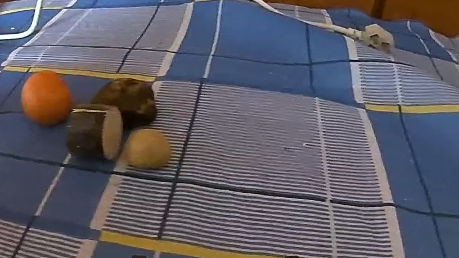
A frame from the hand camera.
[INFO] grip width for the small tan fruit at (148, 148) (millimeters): 29
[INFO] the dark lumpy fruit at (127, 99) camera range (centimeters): 23.4
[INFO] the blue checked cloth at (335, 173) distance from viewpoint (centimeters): 22.2
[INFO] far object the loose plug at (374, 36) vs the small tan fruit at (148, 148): loose plug
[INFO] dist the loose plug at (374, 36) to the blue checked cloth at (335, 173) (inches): 8.1
